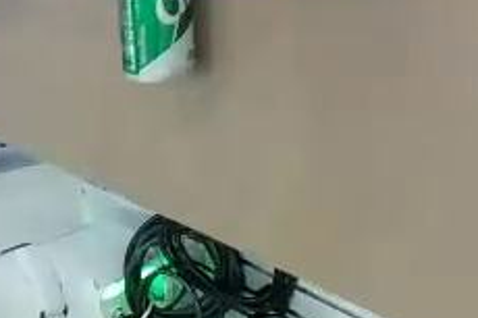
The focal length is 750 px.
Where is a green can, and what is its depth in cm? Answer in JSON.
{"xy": [154, 13], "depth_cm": 49.0}
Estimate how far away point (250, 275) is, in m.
0.777
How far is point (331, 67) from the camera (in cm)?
43.0
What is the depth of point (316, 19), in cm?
42.7
